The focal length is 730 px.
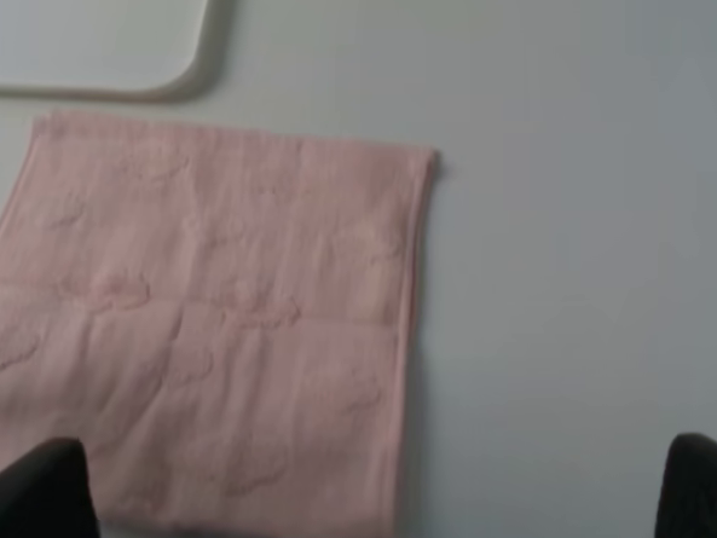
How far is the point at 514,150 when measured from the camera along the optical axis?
0.44 m

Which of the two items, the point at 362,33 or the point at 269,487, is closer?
the point at 269,487

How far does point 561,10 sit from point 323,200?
0.21 m

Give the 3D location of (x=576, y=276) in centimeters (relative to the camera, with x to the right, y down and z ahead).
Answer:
(11.8, 0.4, 40.3)

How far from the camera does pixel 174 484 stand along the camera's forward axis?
35.1 cm

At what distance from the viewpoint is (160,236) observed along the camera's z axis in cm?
41.3

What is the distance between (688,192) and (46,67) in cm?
39.7

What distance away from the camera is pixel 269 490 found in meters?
0.35

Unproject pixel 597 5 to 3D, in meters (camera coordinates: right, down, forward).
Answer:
(0.156, -0.172, 0.489)

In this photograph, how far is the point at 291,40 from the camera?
1.563 feet

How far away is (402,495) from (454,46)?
28.1 centimetres

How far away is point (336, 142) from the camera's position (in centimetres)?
44.0

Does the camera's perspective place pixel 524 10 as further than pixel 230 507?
Yes

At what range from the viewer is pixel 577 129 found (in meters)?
0.45

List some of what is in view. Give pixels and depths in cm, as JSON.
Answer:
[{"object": "tray", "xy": [209, 45], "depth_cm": 47.4}]

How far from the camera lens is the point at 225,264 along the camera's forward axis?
0.40 metres

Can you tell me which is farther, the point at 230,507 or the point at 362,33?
the point at 362,33

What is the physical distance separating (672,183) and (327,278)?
20.7 centimetres
